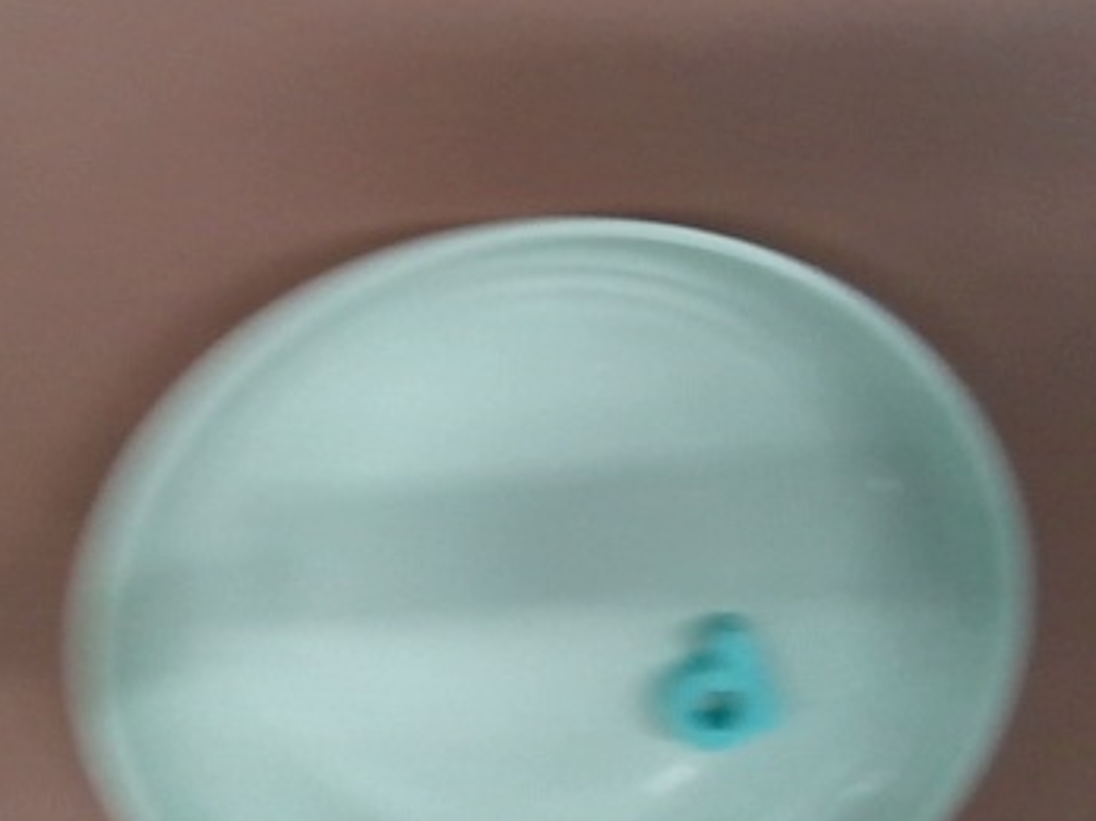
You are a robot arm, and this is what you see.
[request] Judging by the image, how wide do you think the small teal letter is in cm? Round it.
[reply] 3 cm or so.
